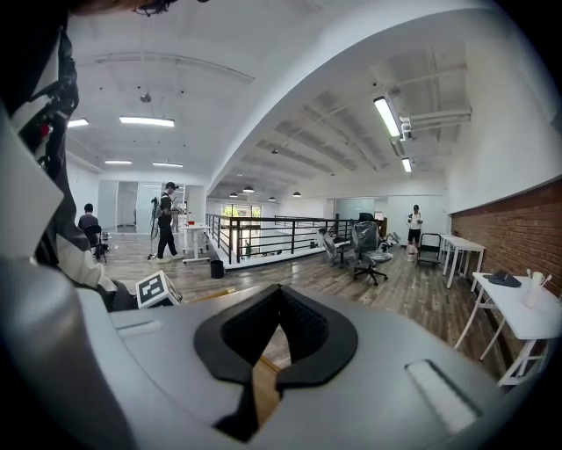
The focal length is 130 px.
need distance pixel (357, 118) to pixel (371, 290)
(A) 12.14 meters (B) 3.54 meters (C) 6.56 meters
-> B
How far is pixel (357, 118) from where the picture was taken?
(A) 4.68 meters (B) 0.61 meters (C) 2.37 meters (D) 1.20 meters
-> C
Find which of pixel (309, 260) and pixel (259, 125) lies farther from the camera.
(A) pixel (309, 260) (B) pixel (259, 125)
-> A
